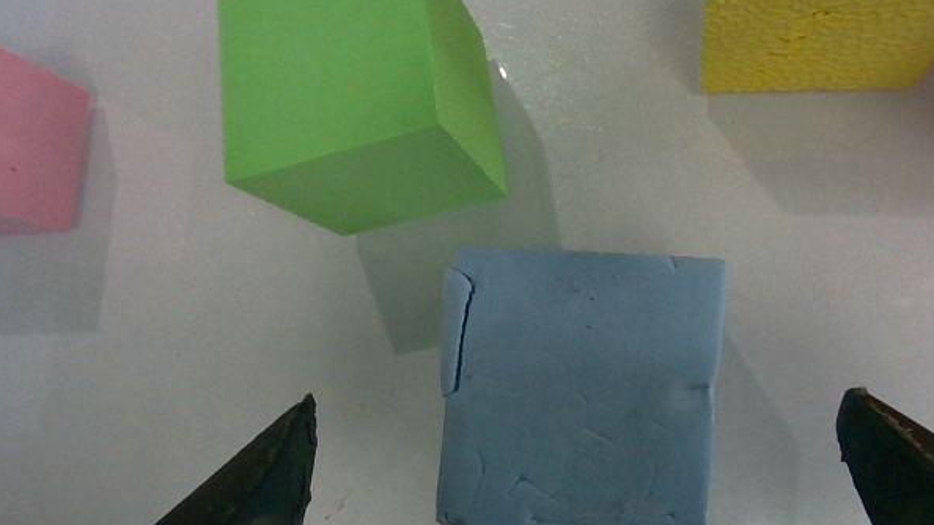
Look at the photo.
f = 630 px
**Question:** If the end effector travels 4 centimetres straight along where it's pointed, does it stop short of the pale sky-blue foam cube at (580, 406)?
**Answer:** Nope.

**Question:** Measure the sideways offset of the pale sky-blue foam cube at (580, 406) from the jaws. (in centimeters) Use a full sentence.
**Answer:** Relative to the jaws, the side-to-side position of the pale sky-blue foam cube at (580, 406) is 0.8 centimetres right.

